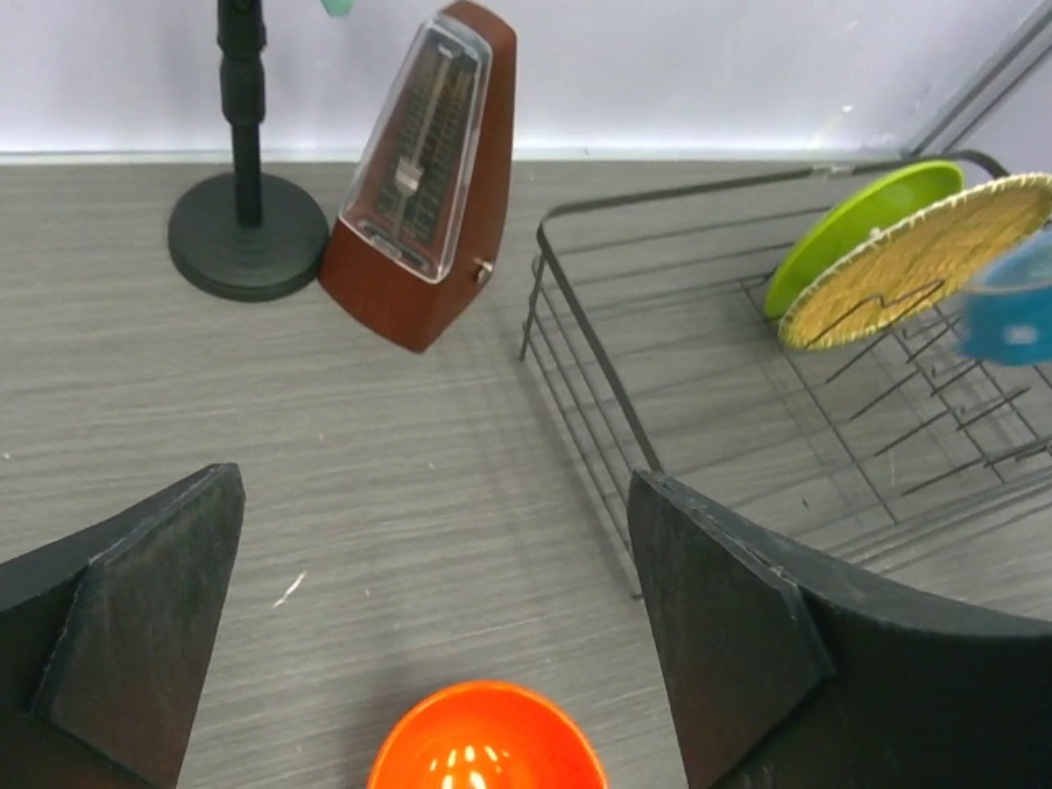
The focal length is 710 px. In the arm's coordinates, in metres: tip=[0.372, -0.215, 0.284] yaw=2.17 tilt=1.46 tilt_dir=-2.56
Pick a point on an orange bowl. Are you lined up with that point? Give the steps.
Orange bowl: at (487, 738)
Spot straight below the gripper: (331, 707)
Gap right in the image ~ 0.073 m
Gap up in the image ~ -0.017 m
Image right, in the arm's axes = (cos(yaw), sin(yaw)) = (cos(2.17), sin(2.17)) = (-0.564, 0.826)
Image up, in the arm's axes = (-sin(yaw), cos(yaw)) = (-0.826, -0.564)
Move = gap right * image right + gap up * image up = 0.073 * (-0.564, 0.826) + (-0.017) * (-0.826, -0.564) = (-0.027, 0.070) m
New position = tip + move = (0.372, -0.215) + (-0.027, 0.070) = (0.345, -0.145) m
Distance to move = sqrt((-0.027)**2 + 0.070**2) = 0.075 m
Lined up (within 0.02 m)? 0.075 >= 0.02, so no
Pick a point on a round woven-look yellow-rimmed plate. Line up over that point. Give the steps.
Round woven-look yellow-rimmed plate: at (913, 263)
Spot straight below the gripper: (331, 707)
Gap right in the image ~ 0.344 m
Gap up in the image ~ 0.258 m
Image right, in the arm's axes = (cos(yaw), sin(yaw)) = (cos(2.17), sin(2.17)) = (-0.564, 0.826)
Image up, in the arm's axes = (-sin(yaw), cos(yaw)) = (-0.826, -0.564)
Move = gap right * image right + gap up * image up = 0.344 * (-0.564, 0.826) + 0.258 * (-0.826, -0.564) = (-0.407, 0.139) m
New position = tip + move = (0.372, -0.215) + (-0.407, 0.139) = (-0.035, -0.076) m
Distance to move = sqrt((-0.407)**2 + 0.139**2) = 0.430 m
Lined up before moving (within 0.02 m)? 0.430 >= 0.02, so no
